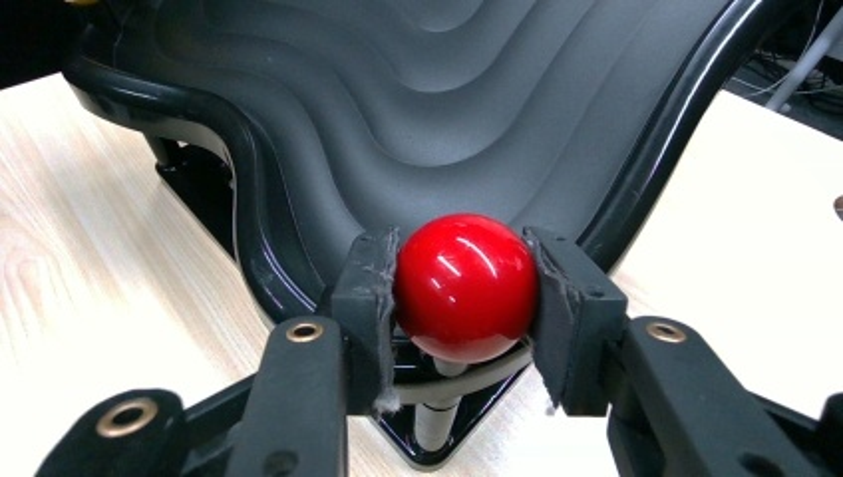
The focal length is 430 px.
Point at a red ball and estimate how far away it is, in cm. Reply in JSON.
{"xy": [466, 281], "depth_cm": 8.6}
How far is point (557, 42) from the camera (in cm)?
16.2
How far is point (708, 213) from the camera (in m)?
0.302
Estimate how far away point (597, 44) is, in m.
0.150
